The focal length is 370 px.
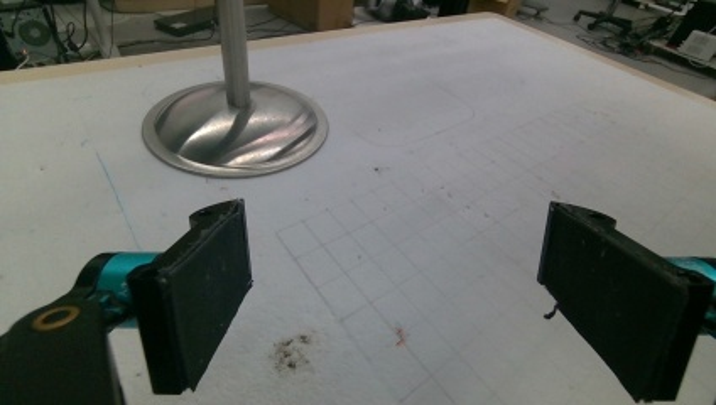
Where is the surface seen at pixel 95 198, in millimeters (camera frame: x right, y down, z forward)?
(-168, -3, 232)

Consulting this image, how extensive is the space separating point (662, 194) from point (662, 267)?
1.092ft

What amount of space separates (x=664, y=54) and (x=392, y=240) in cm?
372.5

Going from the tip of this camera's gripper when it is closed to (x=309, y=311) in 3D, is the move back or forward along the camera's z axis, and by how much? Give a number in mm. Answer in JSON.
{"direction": "forward", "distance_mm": 80}

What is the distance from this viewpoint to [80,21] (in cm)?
178.2

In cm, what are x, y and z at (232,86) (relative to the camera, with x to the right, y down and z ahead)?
(-9.9, -9.1, 28.6)

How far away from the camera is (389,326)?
0.634 feet

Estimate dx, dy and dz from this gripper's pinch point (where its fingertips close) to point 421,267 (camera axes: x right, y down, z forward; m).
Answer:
(0.029, 0.032, 0.111)

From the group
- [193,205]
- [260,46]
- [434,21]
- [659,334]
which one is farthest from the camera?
[434,21]

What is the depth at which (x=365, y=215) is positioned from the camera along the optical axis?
0.252m

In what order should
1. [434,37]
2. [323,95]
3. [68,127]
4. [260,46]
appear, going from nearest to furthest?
[68,127] < [323,95] < [260,46] < [434,37]

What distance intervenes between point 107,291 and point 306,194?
192 mm

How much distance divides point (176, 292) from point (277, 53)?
417 millimetres

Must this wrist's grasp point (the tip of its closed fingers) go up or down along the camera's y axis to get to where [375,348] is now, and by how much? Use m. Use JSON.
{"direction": "down", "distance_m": 0.066}

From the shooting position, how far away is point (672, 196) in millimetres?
317

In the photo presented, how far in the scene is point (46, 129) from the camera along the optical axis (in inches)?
10.83

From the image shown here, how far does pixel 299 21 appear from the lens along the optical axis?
7.233ft

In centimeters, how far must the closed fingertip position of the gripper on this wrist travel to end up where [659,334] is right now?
6.8

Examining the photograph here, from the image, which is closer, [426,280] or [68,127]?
[426,280]

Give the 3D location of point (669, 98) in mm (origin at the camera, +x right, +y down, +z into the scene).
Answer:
(418, -140, 489)

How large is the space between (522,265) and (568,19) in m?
3.823

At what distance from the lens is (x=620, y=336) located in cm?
7.1

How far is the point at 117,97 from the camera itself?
12.54 inches

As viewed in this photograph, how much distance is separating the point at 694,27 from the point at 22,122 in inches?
153.58

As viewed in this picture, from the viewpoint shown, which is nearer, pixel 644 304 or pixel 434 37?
pixel 644 304

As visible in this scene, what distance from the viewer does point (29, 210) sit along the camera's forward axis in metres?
0.219

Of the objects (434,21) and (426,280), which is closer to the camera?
(426,280)
